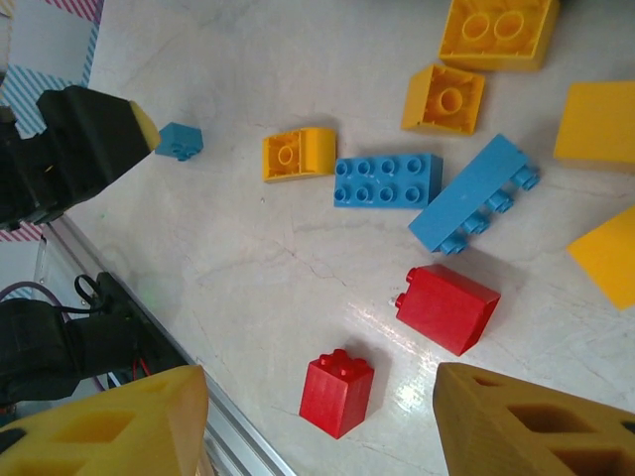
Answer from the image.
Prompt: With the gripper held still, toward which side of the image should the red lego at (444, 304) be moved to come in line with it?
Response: left

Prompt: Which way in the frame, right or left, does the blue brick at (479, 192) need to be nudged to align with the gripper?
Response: left

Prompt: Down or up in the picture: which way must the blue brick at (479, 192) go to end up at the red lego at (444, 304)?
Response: down

